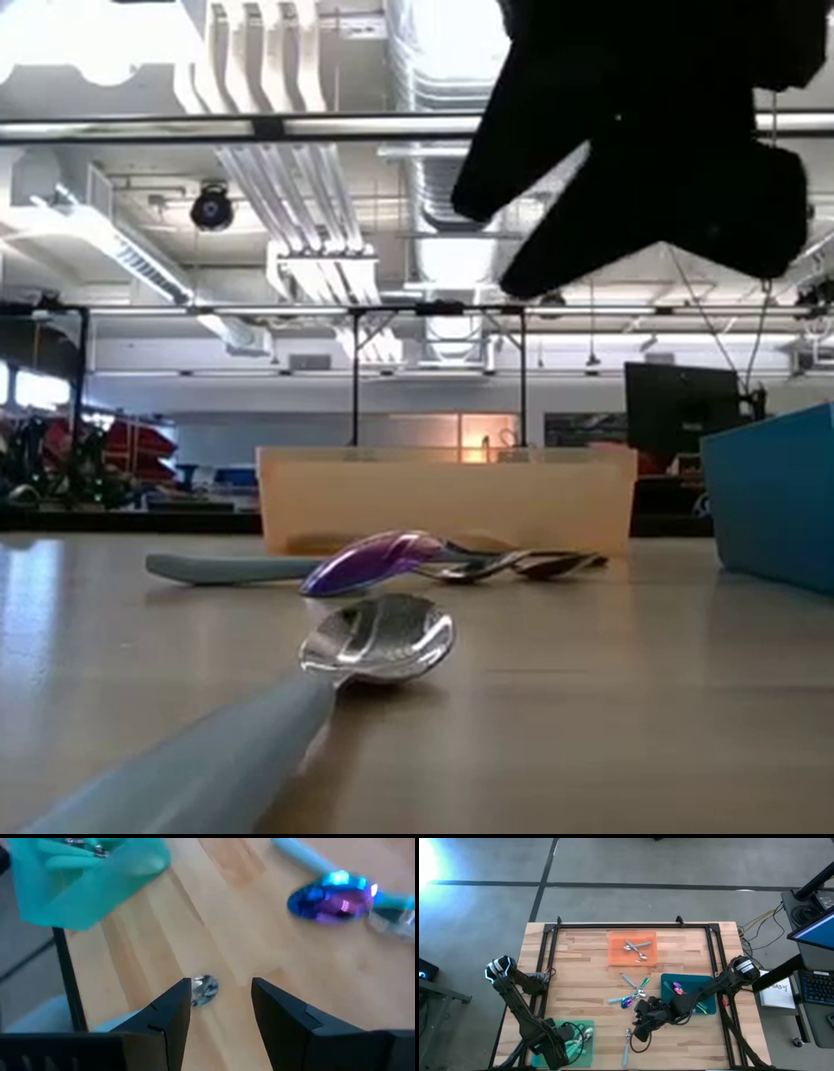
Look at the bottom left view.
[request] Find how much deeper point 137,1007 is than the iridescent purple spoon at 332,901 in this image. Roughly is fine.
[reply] ~6 cm
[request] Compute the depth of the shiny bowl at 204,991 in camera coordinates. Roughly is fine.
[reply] ~20 cm
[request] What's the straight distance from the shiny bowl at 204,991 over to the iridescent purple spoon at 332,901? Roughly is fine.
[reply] ~13 cm
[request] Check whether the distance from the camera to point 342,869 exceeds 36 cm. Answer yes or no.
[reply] no
